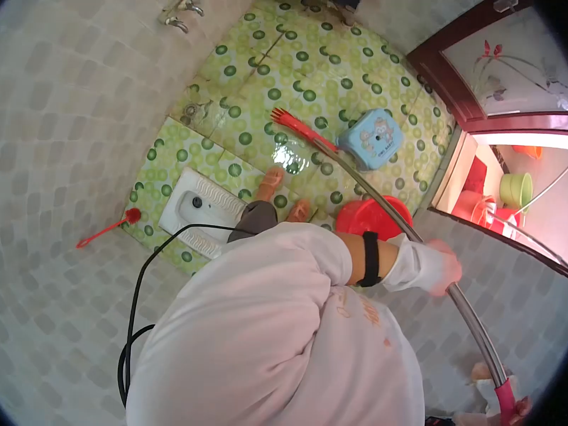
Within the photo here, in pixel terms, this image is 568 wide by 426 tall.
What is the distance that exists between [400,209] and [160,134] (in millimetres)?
1357

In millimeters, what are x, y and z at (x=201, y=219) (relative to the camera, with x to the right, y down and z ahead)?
(-525, 44, 1314)

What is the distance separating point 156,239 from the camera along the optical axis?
1.239 metres

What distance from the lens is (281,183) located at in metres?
1.161

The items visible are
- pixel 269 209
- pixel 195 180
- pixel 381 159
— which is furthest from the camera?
pixel 195 180

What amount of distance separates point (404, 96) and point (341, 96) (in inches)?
18.12

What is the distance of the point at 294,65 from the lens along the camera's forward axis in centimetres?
104.0

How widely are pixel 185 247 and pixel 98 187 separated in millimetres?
664

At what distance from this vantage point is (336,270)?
0.836 ft

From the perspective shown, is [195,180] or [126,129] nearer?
[126,129]

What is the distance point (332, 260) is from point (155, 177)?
125.5 cm

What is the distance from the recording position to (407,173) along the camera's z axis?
3.936 feet

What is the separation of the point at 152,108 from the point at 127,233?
0.846 metres

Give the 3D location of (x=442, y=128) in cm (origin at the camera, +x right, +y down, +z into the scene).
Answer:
(111.6, -56.7, 113.3)

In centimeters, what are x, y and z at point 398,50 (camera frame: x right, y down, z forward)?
(78.2, -104.5, 97.6)

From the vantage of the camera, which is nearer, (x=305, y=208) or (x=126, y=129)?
(x=126, y=129)

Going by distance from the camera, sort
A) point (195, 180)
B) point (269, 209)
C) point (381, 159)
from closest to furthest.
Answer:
point (269, 209), point (381, 159), point (195, 180)

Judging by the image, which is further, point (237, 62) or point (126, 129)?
point (237, 62)

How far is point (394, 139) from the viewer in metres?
0.985

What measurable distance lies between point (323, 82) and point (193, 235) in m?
1.203

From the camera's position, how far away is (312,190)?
3.968ft

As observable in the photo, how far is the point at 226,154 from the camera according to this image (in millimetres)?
1154

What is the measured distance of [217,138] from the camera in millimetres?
1130
